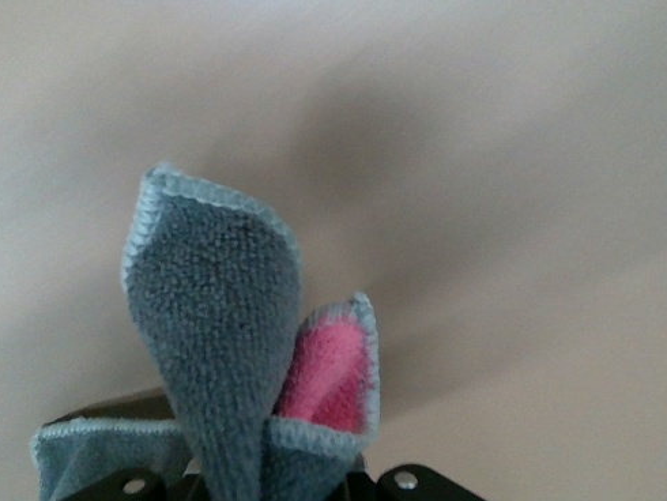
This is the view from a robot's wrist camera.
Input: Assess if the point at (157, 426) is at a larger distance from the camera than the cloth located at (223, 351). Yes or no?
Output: yes
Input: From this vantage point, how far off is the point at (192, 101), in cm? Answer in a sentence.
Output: The point at (192, 101) sits 15.6 cm from the camera.
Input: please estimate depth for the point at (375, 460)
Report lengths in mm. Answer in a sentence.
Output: The depth of the point at (375, 460) is 209 mm.
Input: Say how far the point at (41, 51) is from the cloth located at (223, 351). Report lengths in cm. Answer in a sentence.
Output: The Euclidean distance from the point at (41, 51) to the cloth located at (223, 351) measures 11.0 cm.
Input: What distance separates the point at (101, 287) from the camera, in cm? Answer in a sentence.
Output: The distance between the lens and the point at (101, 287) is 17.8 cm.
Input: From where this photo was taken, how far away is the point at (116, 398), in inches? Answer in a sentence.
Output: Along the camera's viewing axis, the point at (116, 398) is 7.6 in out.
